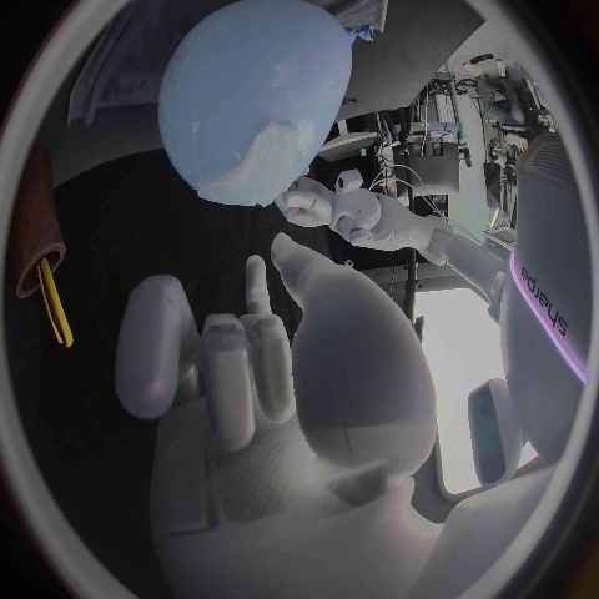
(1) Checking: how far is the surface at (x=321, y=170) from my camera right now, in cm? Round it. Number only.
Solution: 221
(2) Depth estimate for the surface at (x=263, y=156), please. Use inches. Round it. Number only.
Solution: 4
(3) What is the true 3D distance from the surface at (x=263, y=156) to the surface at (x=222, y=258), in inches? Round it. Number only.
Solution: 29
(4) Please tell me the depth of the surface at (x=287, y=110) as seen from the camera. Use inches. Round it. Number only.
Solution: 3
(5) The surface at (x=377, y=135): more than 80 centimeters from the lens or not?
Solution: Yes.
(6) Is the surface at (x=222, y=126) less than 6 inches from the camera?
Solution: Yes.
